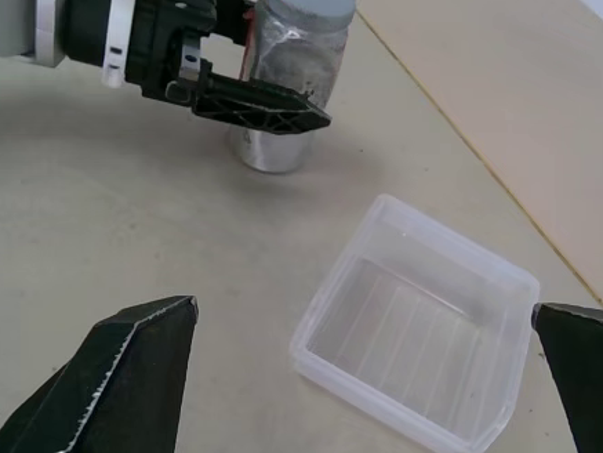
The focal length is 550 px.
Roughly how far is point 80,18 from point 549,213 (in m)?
0.335

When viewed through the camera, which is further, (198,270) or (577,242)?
(577,242)

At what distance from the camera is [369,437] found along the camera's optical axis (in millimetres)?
251

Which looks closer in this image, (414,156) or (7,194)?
(7,194)

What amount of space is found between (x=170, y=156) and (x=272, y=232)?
0.261 feet

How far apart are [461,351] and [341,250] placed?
9.0cm

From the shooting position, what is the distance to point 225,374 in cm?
25.4

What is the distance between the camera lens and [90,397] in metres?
0.063

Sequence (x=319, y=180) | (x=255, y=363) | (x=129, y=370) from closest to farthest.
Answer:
(x=129, y=370) → (x=255, y=363) → (x=319, y=180)

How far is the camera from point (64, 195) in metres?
0.299

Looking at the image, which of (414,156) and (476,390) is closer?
(476,390)

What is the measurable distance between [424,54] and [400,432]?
0.367 m

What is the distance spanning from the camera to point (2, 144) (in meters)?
0.310

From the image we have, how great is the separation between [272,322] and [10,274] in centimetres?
12.7

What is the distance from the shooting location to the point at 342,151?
385 mm

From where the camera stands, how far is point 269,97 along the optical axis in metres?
0.292

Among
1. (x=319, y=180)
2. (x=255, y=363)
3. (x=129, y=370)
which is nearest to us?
(x=129, y=370)

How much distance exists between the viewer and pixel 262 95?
291 mm

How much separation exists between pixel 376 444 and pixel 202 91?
192 mm

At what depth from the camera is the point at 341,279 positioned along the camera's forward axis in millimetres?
294

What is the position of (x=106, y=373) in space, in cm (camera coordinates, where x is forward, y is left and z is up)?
(6.7, 2.4, -1.8)

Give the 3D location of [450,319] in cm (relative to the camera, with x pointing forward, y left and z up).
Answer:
(31.1, -8.7, -5.4)

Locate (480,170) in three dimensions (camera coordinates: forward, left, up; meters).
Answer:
(0.417, -0.138, 0.043)
